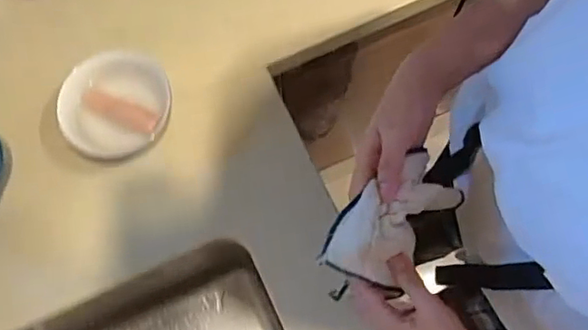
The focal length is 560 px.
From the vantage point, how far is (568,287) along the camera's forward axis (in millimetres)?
364

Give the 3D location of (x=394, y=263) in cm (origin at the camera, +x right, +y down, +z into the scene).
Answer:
(8.2, 8.1, 45.7)

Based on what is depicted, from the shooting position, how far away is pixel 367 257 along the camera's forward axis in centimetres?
43.9

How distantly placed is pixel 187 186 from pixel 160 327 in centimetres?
25.1

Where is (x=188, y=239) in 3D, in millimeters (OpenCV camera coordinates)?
(-119, 84, 630)

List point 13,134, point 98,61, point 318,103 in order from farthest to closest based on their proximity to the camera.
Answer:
point 318,103 > point 13,134 > point 98,61

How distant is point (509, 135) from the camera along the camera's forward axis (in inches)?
15.44

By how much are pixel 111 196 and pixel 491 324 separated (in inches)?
18.71

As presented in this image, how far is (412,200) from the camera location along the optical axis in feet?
1.471

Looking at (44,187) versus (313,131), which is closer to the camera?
(44,187)

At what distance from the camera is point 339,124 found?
1.501 m

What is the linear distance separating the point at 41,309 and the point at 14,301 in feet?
0.103

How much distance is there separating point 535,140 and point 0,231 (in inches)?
22.58

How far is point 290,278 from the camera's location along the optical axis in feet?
2.037

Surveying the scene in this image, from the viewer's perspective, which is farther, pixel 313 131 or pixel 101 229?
pixel 313 131

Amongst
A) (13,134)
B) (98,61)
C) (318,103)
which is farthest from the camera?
(318,103)

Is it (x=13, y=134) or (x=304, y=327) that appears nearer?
(x=304, y=327)

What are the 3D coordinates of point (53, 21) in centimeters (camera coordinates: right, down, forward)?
(-31.6, -18.9, 73.4)

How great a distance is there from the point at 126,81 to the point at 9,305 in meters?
0.277

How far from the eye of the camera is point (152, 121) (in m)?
0.632

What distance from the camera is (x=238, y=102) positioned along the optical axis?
684 millimetres

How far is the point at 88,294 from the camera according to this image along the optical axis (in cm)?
61.1

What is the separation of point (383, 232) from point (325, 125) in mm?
1081
